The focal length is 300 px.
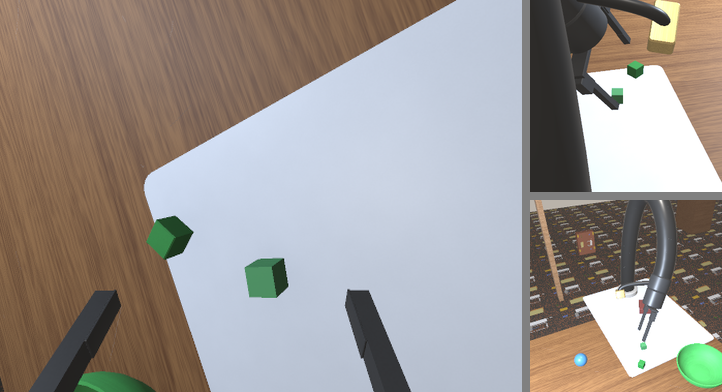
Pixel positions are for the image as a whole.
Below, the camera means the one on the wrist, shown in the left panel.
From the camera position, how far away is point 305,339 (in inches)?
6.89

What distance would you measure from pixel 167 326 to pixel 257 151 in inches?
5.96

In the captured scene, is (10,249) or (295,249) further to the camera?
(10,249)

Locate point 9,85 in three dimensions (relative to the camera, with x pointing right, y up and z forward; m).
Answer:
(-0.247, 0.108, 0.296)

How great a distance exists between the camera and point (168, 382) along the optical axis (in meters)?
0.234

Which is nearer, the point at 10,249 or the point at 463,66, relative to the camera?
the point at 463,66

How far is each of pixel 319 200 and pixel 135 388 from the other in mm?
180

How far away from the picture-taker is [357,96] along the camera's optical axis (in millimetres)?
149

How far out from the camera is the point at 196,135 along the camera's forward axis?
0.199 meters

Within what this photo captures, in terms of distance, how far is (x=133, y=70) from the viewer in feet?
0.720

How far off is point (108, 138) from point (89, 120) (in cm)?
2.8

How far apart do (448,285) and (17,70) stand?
1.264ft

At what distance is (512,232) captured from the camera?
0.417 ft

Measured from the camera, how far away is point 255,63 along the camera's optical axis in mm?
175

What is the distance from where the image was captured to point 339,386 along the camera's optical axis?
0.168 m

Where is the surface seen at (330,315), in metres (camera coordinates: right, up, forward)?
(0.038, -0.065, 0.167)
